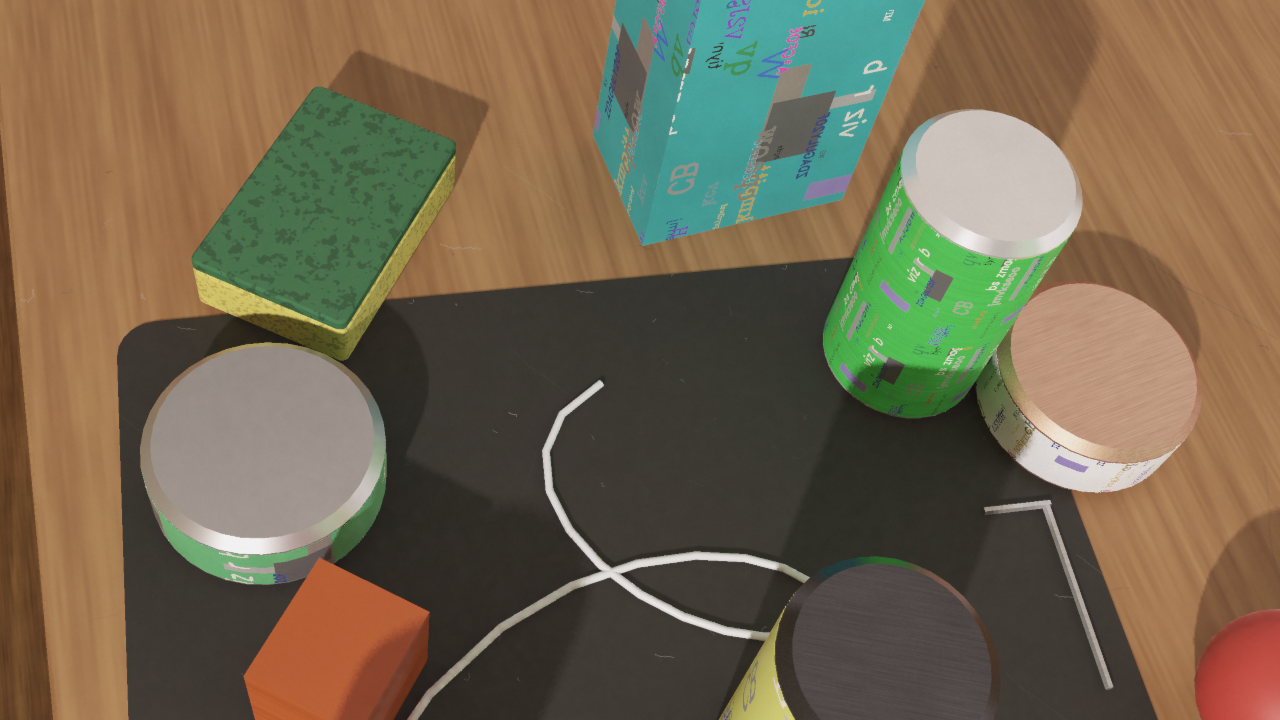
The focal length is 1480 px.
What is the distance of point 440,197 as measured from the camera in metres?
0.620

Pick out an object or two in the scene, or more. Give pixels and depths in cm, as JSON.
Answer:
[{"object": "can", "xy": [949, 260], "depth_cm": 51.5}]

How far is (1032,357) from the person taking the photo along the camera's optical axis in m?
0.589

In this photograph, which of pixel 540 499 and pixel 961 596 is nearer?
pixel 961 596

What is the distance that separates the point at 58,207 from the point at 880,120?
364 mm

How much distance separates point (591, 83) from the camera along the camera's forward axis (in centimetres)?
67.9

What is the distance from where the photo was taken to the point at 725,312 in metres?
0.622

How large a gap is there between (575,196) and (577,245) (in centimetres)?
2.6

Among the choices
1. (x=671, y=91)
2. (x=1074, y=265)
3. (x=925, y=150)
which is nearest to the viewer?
(x=925, y=150)

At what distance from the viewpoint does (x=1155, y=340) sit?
1.974 feet

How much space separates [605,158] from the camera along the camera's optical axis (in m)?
0.653

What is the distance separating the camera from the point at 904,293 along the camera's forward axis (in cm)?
54.1

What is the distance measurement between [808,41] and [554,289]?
14.7 cm

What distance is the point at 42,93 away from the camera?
0.633m

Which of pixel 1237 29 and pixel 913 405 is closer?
pixel 913 405

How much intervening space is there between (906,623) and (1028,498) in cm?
18.8

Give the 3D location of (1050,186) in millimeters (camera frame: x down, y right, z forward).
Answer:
(-61, 144, 520)

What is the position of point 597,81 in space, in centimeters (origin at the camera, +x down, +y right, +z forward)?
(-12.8, -2.0, 68.0)
